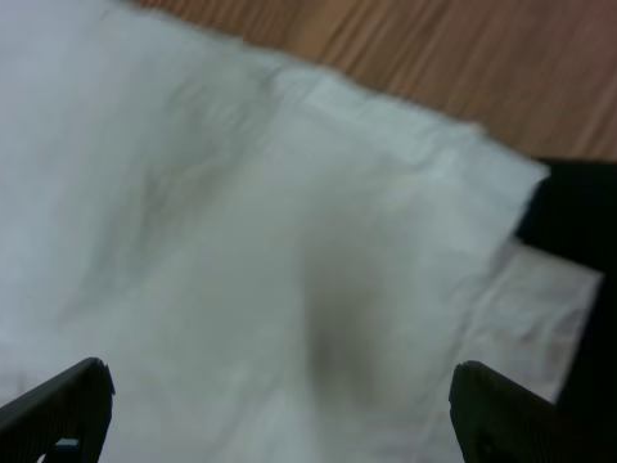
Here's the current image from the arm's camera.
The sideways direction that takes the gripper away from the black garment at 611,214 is left.
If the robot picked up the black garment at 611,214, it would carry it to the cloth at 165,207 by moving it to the left in the frame.
